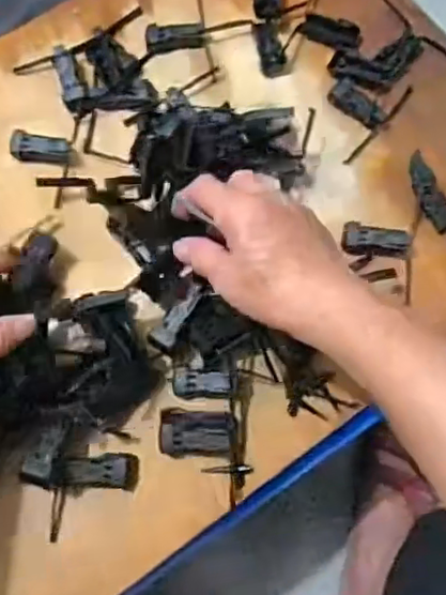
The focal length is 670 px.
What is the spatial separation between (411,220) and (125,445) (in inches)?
10.06

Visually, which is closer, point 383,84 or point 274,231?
point 274,231

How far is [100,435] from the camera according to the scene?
17.57 inches

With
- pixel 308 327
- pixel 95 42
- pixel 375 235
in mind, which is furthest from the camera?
pixel 95 42

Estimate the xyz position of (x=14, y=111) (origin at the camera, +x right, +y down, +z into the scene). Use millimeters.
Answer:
(-162, -145, 518)

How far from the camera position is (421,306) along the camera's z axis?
0.461 metres

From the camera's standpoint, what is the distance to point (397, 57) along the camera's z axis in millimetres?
505

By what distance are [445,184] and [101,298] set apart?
26.0 centimetres

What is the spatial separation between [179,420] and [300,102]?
256 mm

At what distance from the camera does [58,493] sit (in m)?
0.436

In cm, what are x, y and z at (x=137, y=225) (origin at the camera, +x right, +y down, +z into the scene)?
(-6.0, -5.1, 47.0)

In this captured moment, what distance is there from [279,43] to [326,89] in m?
0.054

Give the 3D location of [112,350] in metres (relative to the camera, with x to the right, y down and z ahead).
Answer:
(-0.074, 0.035, 0.456)

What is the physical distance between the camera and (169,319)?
0.440 m

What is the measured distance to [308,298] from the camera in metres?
0.337

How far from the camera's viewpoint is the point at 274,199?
0.381 metres

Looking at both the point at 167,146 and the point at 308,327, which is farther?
the point at 167,146

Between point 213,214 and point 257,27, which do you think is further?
point 257,27

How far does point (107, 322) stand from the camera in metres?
0.456

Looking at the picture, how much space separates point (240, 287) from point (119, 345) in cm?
12.6

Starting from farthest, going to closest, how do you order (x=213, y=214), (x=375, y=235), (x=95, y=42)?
1. (x=95, y=42)
2. (x=375, y=235)
3. (x=213, y=214)

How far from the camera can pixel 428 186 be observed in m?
0.482

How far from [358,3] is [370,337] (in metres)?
0.332
